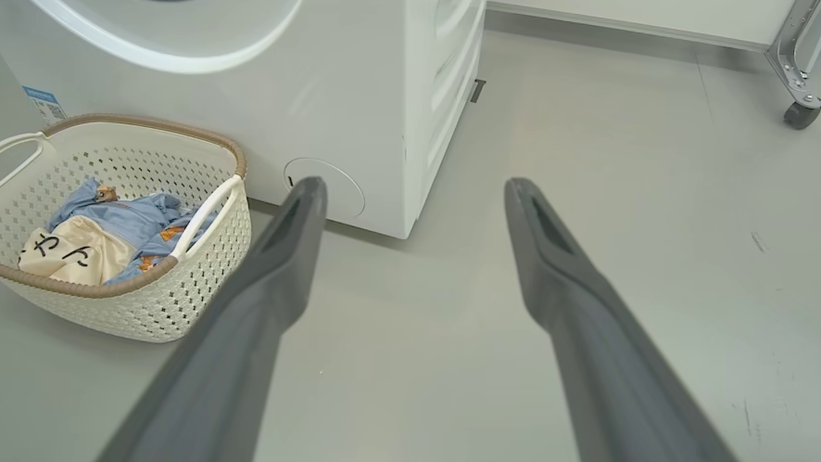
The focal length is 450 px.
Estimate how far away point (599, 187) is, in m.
0.712
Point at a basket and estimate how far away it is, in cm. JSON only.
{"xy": [148, 156], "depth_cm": 61.2}
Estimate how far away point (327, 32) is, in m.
0.423
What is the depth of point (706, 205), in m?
0.681
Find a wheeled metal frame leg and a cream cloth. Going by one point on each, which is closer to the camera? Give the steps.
Wheeled metal frame leg: pixel (802, 111), depth ≈ 80.5 cm
Cream cloth: pixel (82, 255), depth ≈ 50.9 cm
Depths: 50.9 < 80.5
Closer: cream cloth
